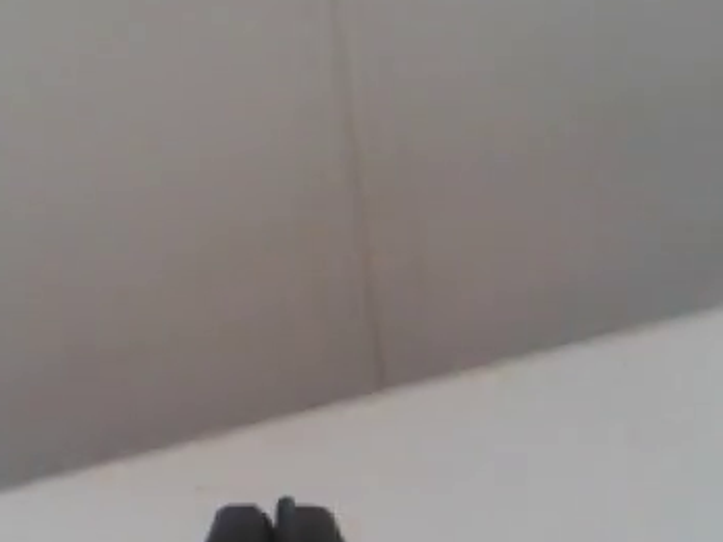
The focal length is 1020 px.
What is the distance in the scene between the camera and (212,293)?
3.121ft

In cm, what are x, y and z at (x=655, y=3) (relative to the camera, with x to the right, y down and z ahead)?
(26.8, -24.6, 99.1)

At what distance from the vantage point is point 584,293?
107.2 centimetres

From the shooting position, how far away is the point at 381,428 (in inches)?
27.37

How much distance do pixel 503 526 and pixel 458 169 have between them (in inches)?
18.57

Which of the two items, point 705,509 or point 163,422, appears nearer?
point 705,509

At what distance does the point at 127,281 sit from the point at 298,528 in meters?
0.838

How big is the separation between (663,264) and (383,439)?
0.514 meters

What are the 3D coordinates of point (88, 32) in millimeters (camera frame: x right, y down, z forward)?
(-229, -200, 848)

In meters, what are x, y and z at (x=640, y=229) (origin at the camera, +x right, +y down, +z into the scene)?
(0.278, -0.041, 1.066)

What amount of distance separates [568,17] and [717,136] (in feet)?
0.684

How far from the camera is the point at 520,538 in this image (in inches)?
22.20

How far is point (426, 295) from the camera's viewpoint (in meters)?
1.017

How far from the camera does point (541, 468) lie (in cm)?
62.7

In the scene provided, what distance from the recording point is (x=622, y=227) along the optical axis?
3.475 feet

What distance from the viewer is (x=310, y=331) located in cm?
99.3

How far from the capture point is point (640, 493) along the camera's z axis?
1.929 ft

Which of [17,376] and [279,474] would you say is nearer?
[279,474]

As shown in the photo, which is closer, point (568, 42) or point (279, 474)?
point (279, 474)

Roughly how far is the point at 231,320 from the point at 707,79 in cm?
51.2

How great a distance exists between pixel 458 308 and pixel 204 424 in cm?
27.7
